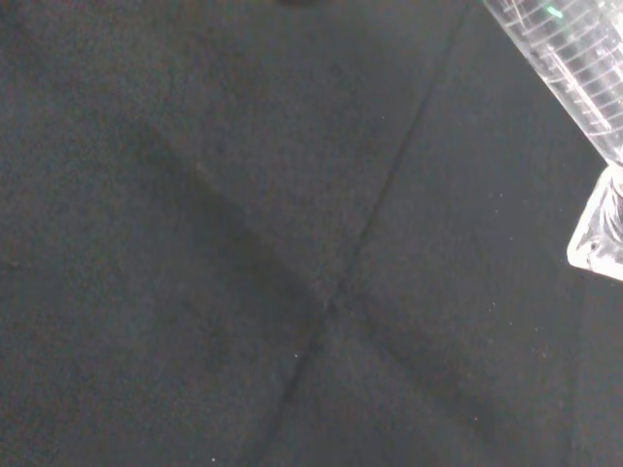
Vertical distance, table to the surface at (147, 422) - 0.0 cm
